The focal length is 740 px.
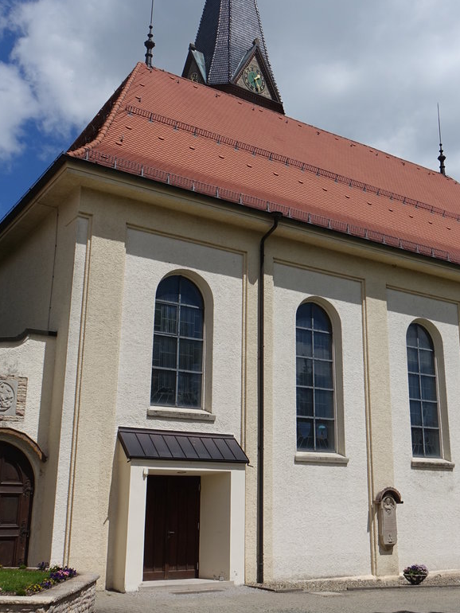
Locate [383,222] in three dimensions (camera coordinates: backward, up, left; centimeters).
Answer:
(-1936, 224, -407)

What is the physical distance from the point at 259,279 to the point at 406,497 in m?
6.10

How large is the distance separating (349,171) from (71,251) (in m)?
10.3

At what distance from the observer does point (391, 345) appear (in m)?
17.7

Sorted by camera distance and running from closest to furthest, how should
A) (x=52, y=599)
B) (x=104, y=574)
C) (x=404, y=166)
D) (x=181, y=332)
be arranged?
1. (x=52, y=599)
2. (x=104, y=574)
3. (x=181, y=332)
4. (x=404, y=166)

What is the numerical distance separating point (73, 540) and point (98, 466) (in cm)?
128

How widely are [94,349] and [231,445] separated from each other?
3.31 meters

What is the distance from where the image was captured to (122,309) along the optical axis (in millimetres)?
14151

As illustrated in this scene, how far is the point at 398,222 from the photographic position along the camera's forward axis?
65.4 feet

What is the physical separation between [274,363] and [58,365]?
4587 millimetres

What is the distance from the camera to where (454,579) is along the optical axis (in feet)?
53.5

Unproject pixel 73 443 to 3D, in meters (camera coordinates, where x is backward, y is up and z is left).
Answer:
(-12.96, -2.36, 2.68)

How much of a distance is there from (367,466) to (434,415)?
3044 millimetres

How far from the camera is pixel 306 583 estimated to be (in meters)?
14.6

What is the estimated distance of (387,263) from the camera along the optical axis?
18.2 metres

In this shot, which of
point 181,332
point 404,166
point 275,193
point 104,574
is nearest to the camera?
point 104,574

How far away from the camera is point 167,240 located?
15135 mm

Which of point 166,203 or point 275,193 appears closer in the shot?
point 166,203

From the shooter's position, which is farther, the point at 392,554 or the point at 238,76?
the point at 238,76

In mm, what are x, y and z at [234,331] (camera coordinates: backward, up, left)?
(-15468, -518, -99)

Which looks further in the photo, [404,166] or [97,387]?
[404,166]

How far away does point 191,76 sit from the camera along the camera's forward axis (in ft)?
96.7

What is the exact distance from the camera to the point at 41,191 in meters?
14.8
